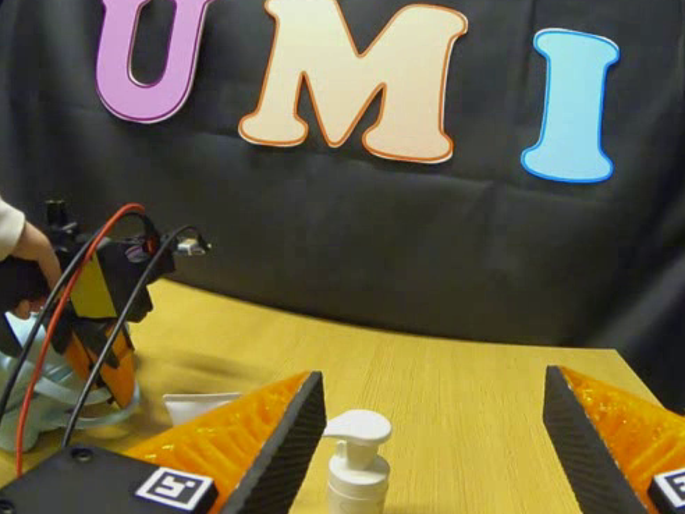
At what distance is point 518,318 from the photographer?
30.80 inches

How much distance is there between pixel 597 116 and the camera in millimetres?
650

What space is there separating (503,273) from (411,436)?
376mm

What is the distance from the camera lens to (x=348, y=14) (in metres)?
0.677

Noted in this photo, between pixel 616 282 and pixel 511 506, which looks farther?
pixel 616 282

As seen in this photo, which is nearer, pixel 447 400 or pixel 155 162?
pixel 447 400

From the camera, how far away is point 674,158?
2.100 ft

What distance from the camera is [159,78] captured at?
0.716 metres

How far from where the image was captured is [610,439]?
0.305ft

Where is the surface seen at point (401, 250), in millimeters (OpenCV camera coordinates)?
(102, -13, 768)

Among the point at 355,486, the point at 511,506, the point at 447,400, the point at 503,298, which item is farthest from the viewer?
the point at 503,298

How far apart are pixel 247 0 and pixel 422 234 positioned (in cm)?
58.0

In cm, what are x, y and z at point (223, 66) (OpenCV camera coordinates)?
(-22.9, -36.7, 71.0)

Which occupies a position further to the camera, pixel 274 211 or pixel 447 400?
pixel 274 211

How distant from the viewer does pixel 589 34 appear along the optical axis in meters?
0.626

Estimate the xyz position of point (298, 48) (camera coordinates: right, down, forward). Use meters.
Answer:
(-0.092, -0.400, 0.693)

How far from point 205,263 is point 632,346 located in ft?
2.844

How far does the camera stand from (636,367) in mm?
758

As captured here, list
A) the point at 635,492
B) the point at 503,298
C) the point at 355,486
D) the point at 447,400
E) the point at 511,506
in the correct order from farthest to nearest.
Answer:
the point at 503,298
the point at 447,400
the point at 511,506
the point at 355,486
the point at 635,492

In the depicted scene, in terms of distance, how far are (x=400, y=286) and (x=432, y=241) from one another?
4.36 inches

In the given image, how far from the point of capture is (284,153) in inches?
29.29

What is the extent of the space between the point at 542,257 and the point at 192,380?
614 mm

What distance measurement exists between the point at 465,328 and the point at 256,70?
65.1 centimetres
